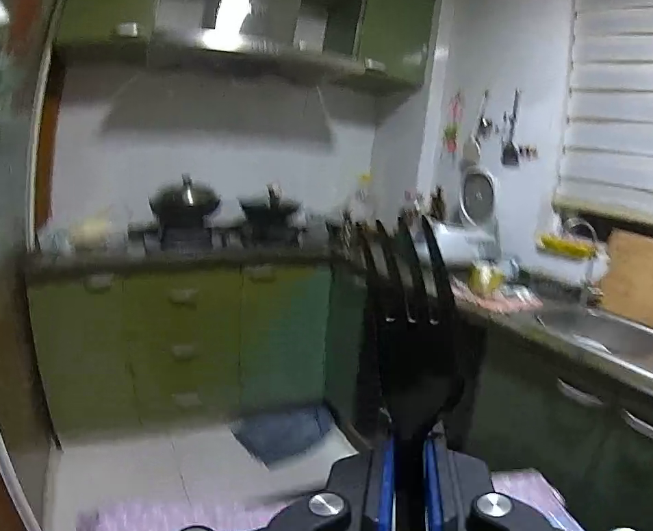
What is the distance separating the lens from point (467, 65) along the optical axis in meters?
1.85

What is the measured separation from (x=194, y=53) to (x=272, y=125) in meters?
0.64

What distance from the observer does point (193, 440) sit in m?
1.69

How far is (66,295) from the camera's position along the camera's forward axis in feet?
4.47

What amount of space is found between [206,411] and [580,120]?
1981 mm

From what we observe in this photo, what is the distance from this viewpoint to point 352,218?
234.8 centimetres

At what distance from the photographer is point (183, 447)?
1.63m

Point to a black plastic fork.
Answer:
(411, 336)

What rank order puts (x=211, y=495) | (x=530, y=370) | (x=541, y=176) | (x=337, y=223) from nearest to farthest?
(x=530, y=370), (x=211, y=495), (x=541, y=176), (x=337, y=223)

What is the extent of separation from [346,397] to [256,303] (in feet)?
1.84

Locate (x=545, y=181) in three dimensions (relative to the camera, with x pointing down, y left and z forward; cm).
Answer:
(-35.6, -84.8, 149.4)

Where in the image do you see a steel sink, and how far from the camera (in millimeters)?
(650, 342), 891 millimeters

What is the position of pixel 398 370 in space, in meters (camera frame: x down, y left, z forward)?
(0.028, -0.019, 0.110)

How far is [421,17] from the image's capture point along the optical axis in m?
1.91

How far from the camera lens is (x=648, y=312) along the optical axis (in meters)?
1.02

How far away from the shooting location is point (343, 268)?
1.73m

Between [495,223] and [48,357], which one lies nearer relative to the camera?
[48,357]

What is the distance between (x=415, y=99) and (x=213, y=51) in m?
1.06

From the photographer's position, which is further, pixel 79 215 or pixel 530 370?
pixel 79 215
